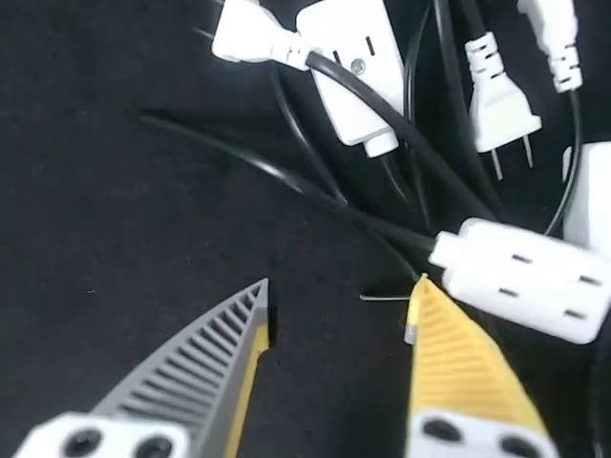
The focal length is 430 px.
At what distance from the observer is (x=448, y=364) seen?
9.1 centimetres

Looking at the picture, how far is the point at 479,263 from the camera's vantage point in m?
0.148

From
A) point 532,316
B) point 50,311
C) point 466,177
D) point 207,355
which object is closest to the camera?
point 207,355

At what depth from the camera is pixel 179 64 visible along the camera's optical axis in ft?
0.562

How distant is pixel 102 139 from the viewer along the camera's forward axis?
178mm

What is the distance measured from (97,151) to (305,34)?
3.80 inches

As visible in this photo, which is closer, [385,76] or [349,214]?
[385,76]

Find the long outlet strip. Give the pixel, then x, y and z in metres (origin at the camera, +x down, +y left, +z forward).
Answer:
[524, 282], at (0.020, -0.075, 0.144)

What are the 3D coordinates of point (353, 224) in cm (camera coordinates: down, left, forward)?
(0.1, -2.4, 17.7)

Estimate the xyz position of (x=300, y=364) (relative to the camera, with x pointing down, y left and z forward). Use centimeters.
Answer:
(6.2, -0.2, 18.9)

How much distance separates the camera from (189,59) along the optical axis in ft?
0.560

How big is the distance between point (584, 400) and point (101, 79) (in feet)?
0.792

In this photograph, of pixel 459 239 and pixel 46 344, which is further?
pixel 46 344

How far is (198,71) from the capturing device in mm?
171

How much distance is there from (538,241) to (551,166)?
43 mm

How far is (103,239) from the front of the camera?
0.606 ft

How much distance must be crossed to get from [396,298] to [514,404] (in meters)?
0.103

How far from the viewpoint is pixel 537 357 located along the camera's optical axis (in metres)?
0.183

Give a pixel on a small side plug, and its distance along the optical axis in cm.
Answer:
(248, 39), 15.4 cm
